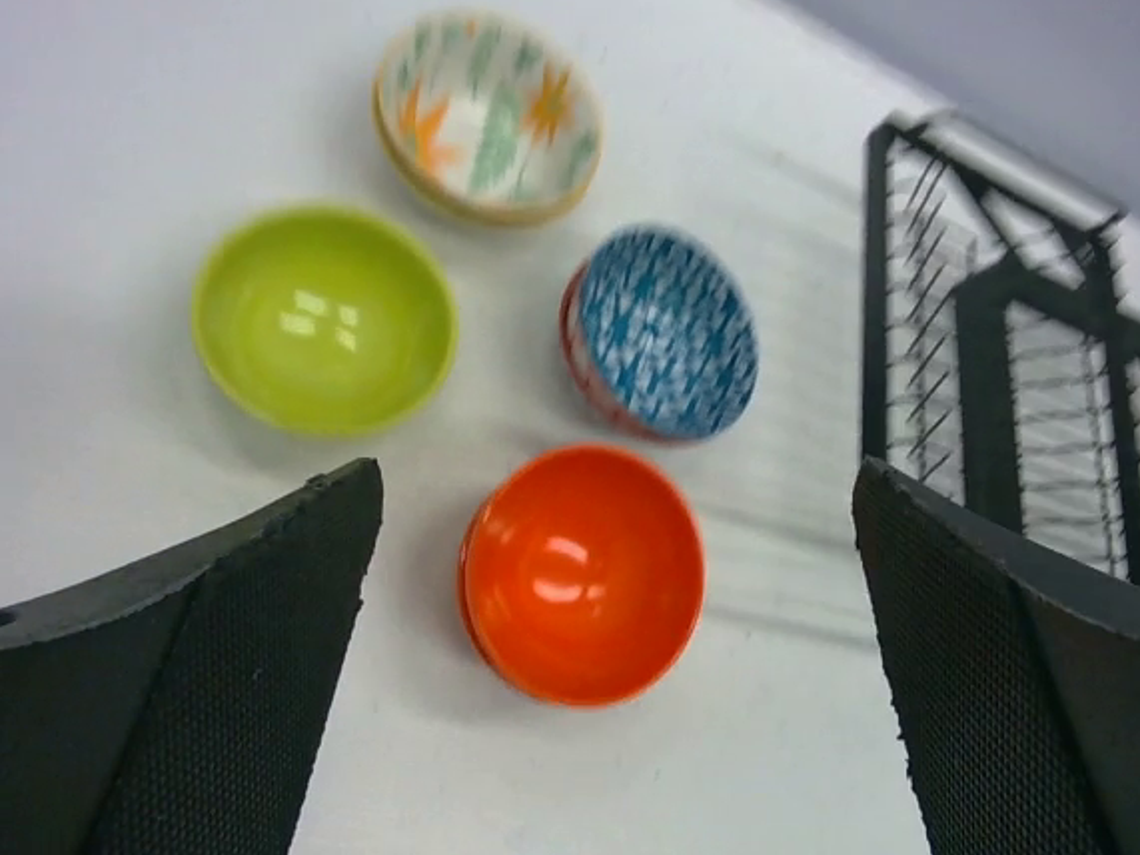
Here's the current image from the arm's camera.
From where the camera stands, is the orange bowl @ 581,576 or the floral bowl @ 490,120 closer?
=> The orange bowl
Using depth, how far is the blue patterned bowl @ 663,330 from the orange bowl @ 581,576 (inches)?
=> Around 6.1 inches
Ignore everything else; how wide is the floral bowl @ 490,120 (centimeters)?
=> Around 12.1 centimeters
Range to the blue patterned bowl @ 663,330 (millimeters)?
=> Around 462 millimeters
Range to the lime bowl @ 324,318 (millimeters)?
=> Around 374 millimeters
